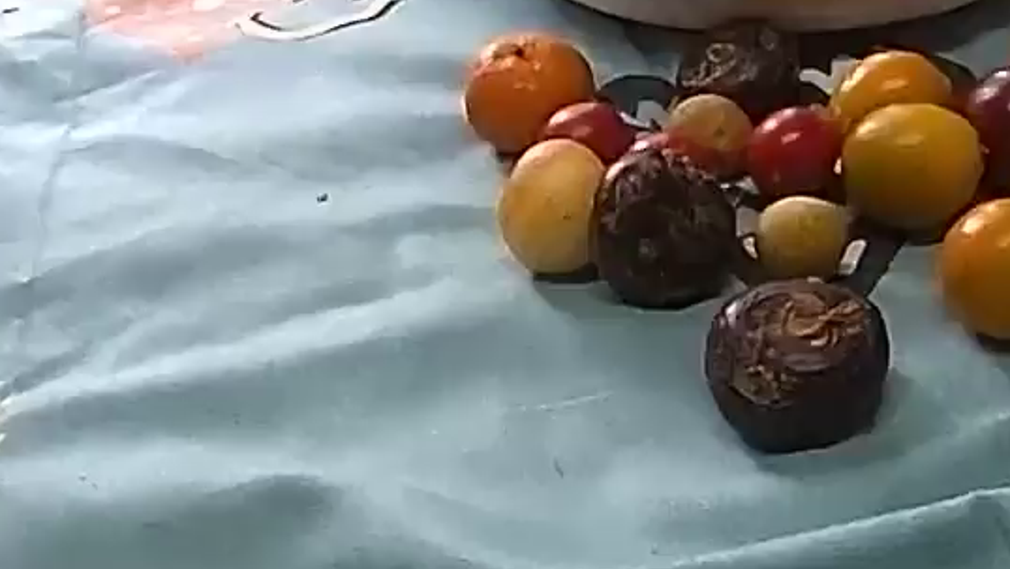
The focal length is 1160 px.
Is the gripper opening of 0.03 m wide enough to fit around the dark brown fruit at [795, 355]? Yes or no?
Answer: No
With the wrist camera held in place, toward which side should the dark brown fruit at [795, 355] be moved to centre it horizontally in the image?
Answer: Left
